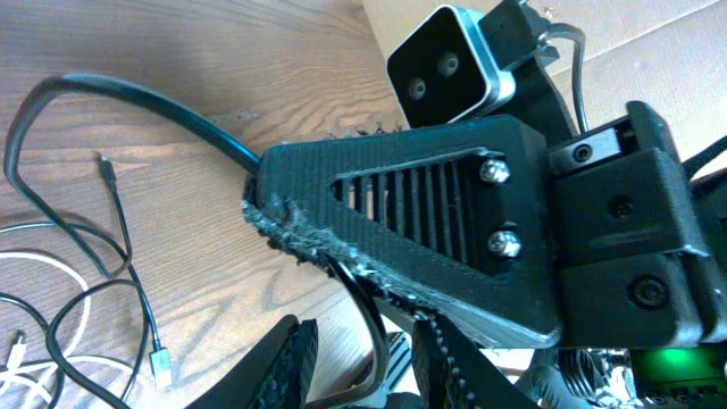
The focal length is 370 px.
The estimated depth of the small plug at pixel (160, 357) from the camera is 374 mm.
To line up on the small plug at pixel (160, 357), the camera view shows the gripper should go down.
From the hand's current position, the small plug at pixel (160, 357) is to the left.
